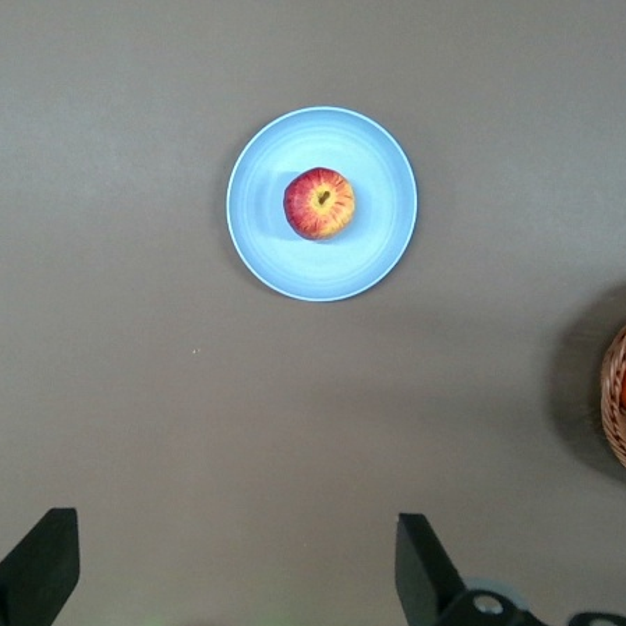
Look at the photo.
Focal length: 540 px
Is this statement true or false: the blue plate at [338, 268] is smaller than the apple in real life? false
If a claw at its widest opening fit the apple with no room to spare, could it pick up the blue plate at [338, 268]? no
